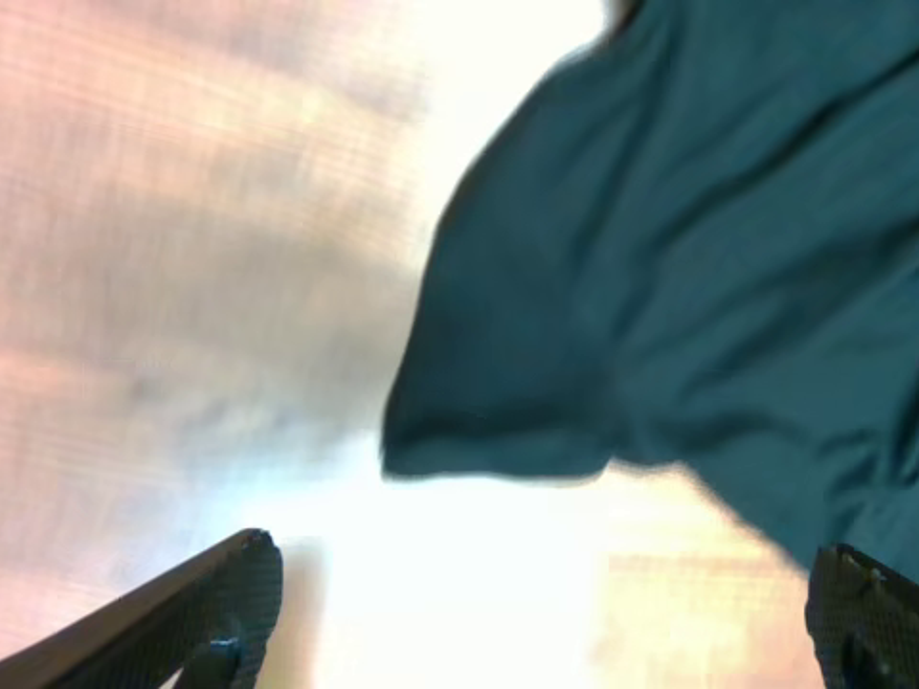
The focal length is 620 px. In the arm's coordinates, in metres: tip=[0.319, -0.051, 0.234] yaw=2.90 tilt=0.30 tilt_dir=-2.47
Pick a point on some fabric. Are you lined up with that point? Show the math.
Fabric: at (791, 278)
Where the gripper would land: (463, 309)
Error right in the image ≈ 0.188 m
Error up in the image ≈ 0.015 m
Image right, in the arm's axes = (cos(yaw), sin(yaw)) = (cos(2.90), sin(2.90)) = (-0.971, 0.239)
Image up, in the arm's axes = (-sin(yaw), cos(yaw)) = (-0.239, -0.971)
Move = error right · image right + error up · image up = 0.188 · (-0.971, 0.239) + 0.015 · (-0.239, -0.971) = (-0.186, 0.030) m
Target = tip + move = (0.319, -0.051) + (-0.186, 0.030) = (0.133, -0.021) m
Length of the move = √((-0.186)² + 0.030²) = 0.188 m
Lined up (within 0.02 m)? 0.188 ≥ 0.02, so no
